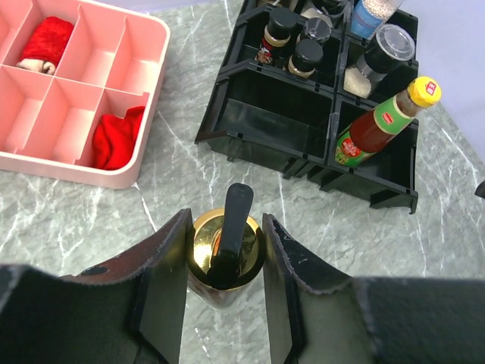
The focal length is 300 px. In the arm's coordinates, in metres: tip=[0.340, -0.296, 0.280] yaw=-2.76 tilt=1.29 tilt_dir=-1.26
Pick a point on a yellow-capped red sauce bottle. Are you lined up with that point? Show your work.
Yellow-capped red sauce bottle: pixel (379, 125)
Spot straight below the gripper: (229, 218)
Offset right in the picture ≈ 0.203 m
Offset up in the picture ≈ 0.165 m
Picture right, in the arm's axes = (cos(yaw), sin(yaw)) = (cos(-2.76), sin(-2.76)) = (-0.928, -0.372)
Picture up, in the arm's axes = (-sin(yaw), cos(yaw)) = (0.372, -0.928)
Move = offset right × picture right + offset up × picture up = 0.203 × (-0.928, -0.372) + 0.165 × (0.372, -0.928) = (-0.127, -0.229) m
Goal = tip + move = (0.340, -0.296) + (-0.127, -0.229) = (0.213, -0.525) m
Distance to move = √((-0.127)² + (-0.229)²) = 0.262 m
Lined up (within 0.02 m)? 0.262 ≥ 0.02, so no
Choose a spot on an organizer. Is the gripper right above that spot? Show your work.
Organizer: pixel (258, 121)
Spot straight below the gripper: (229, 218)
Offset right in the picture ≈ 0.089 m
Offset up in the picture ≈ 0.239 m
Picture right, in the arm's axes = (cos(yaw), sin(yaw)) = (cos(-2.76), sin(-2.76)) = (-0.928, -0.372)
Picture up, in the arm's axes = (-sin(yaw), cos(yaw)) = (0.372, -0.928)
Move = offset right × picture right + offset up × picture up = 0.089 × (-0.928, -0.372) + 0.239 × (0.372, -0.928) = (0.006, -0.255) m
Goal = tip + move = (0.340, -0.296) + (0.006, -0.255) = (0.346, -0.551) m
Distance to move = √(0.006² + (-0.255)²) = 0.255 m
Lined up (within 0.02 m)? 0.255 ≥ 0.02, so no
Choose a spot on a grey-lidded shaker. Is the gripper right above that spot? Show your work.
Grey-lidded shaker: pixel (385, 52)
Spot straight below the gripper: (229, 218)
Offset right in the picture ≈ 0.231 m
Offset up in the picture ≈ 0.285 m
Picture right, in the arm's axes = (cos(yaw), sin(yaw)) = (cos(-2.76), sin(-2.76)) = (-0.928, -0.372)
Picture up, in the arm's axes = (-sin(yaw), cos(yaw)) = (0.372, -0.928)
Move = offset right × picture right + offset up × picture up = 0.231 × (-0.928, -0.372) + 0.285 × (0.372, -0.928) = (-0.108, -0.350) m
Goal = tip + move = (0.340, -0.296) + (-0.108, -0.350) = (0.232, -0.646) m
Distance to move = √((-0.108)² + (-0.350)²) = 0.366 m
Lined up (within 0.02 m)? 0.366 ≥ 0.02, so no
